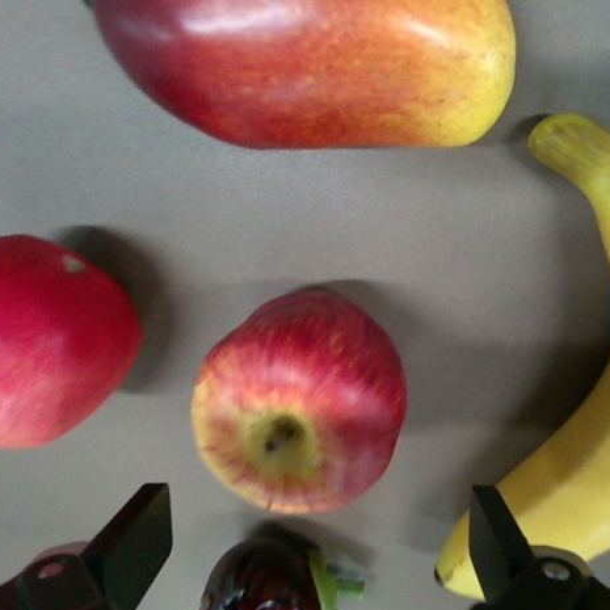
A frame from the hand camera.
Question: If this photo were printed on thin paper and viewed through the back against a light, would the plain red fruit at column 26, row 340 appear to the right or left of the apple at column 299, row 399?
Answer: right

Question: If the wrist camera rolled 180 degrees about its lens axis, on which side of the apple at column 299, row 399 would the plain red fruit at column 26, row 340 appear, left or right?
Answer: right

